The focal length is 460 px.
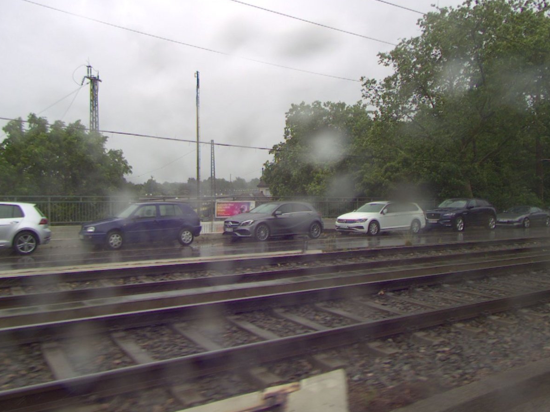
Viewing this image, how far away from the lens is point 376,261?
916 cm

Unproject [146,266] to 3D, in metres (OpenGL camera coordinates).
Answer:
(-2.32, -1.05, -8.04)

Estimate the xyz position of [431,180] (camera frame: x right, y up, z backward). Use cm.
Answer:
(1230, 200, -3773)

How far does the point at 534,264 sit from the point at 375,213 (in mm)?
10690

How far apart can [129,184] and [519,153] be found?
3832 cm

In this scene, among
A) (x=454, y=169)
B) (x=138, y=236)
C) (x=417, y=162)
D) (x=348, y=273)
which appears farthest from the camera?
(x=417, y=162)

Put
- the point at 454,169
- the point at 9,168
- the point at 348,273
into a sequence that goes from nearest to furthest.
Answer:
the point at 348,273
the point at 9,168
the point at 454,169

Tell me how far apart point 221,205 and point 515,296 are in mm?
17907

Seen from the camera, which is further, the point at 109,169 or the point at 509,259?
the point at 109,169

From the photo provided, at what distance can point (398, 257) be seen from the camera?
31.8ft

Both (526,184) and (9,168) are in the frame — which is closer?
(9,168)

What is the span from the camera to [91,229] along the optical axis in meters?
13.3

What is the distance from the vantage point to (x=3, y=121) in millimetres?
21629

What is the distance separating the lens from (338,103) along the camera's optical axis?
6423 centimetres

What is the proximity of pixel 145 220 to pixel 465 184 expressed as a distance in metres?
29.7

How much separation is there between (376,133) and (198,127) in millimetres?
38045

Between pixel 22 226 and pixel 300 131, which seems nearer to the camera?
pixel 22 226

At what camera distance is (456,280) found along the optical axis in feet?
26.0

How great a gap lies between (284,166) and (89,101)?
38930 millimetres

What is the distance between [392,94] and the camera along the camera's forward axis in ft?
116

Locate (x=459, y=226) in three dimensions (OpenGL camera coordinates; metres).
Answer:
(9.01, -0.96, -23.58)

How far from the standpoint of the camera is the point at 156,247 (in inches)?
567

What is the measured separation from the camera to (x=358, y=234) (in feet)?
65.4
